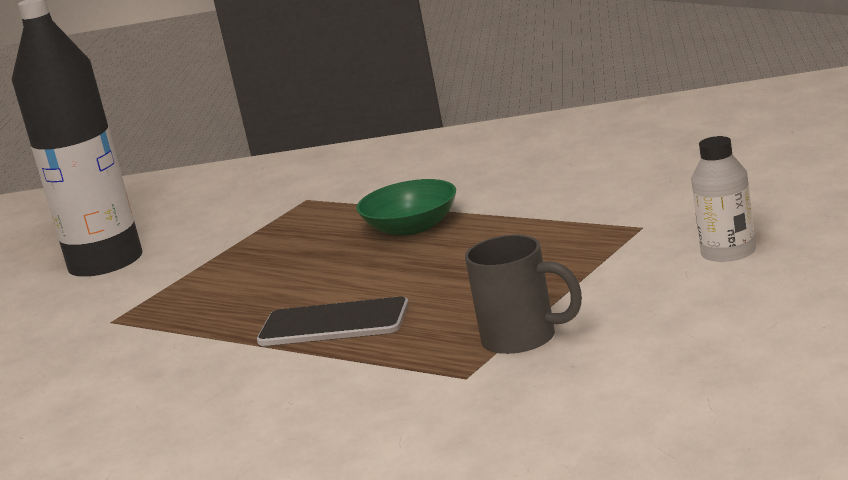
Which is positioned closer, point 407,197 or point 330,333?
point 330,333

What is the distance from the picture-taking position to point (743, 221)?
4.946 ft

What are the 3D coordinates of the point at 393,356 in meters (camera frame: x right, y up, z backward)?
(-0.028, -0.107, -1.462)

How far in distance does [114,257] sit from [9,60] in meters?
4.601

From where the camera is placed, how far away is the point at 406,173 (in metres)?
1.924

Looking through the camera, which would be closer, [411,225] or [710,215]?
[710,215]

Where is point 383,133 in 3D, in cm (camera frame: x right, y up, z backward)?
(-10.6, 27.9, -415.7)

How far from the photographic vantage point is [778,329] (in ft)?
4.500

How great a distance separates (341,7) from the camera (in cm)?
403.4

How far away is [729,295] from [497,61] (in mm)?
3491

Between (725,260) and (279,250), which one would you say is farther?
(279,250)

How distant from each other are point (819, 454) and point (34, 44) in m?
0.970

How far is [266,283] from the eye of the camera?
1682 mm

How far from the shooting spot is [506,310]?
55.35 inches

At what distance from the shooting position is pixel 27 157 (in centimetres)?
487.6

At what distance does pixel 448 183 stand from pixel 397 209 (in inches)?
2.66

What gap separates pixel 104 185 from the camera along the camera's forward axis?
1.772 m

